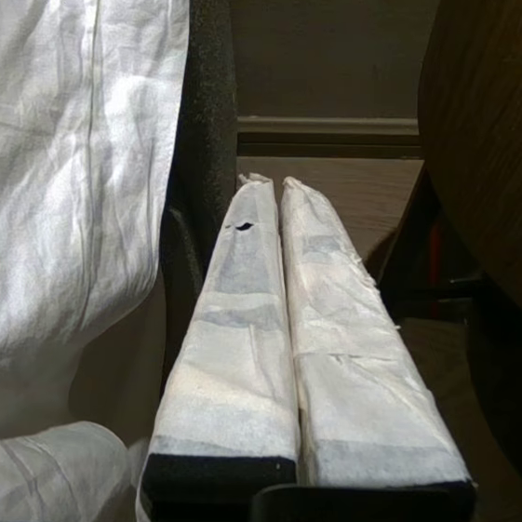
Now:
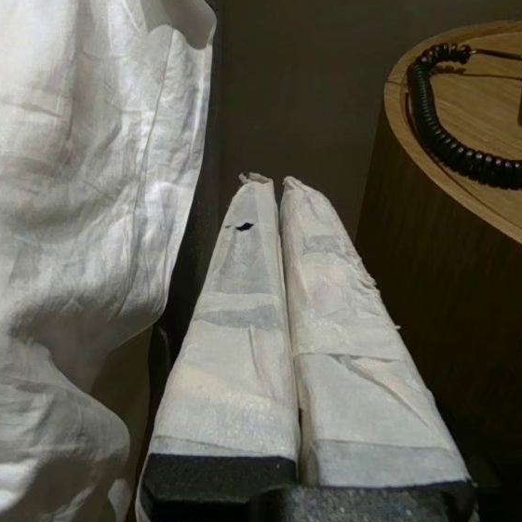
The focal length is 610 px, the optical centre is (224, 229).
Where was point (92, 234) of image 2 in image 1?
[17, 211]
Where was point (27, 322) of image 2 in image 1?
out of view
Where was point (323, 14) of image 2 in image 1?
out of view
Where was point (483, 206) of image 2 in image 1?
out of view
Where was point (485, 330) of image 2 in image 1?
out of view
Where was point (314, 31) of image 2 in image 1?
out of view
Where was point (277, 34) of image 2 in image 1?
out of view
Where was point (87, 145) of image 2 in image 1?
out of view
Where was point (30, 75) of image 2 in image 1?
out of view
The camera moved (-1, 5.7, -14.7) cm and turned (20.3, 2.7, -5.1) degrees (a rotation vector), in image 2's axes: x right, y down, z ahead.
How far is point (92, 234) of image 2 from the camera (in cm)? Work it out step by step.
In image 1: (17, 211)
Lens distortion: small
Without the rotation = (17, 211) rotated by (-20.3, -2.7, 5.1) degrees = (-34, 414)
Shift in y = 414 - 234 = 180 px
Pixels from centre = 414 - 229 = 185 px
Depth = (focal length * move down - pixels from centre * move ahead) / shift = (610 * 5.7 - 185 * (-14.7)) / 180 = (3477 - (-2719.5)) / 180 = 6196.5 / 180 = 34.4 cm
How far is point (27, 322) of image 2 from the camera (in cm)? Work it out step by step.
In image 1: out of view, so can't triangulate
Depth by eye ≈ 27.2 cm
